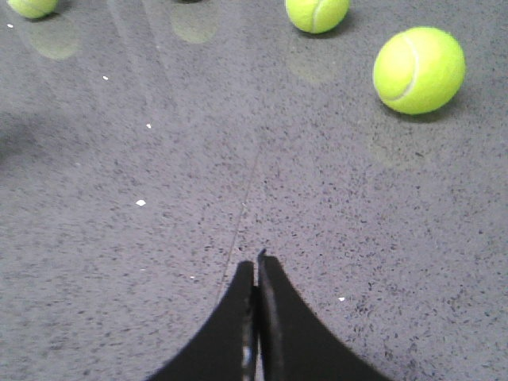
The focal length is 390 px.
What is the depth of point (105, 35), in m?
0.51
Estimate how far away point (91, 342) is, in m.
0.22
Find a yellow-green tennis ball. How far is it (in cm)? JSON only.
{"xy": [314, 16], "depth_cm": 39.9}
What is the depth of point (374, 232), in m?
0.25
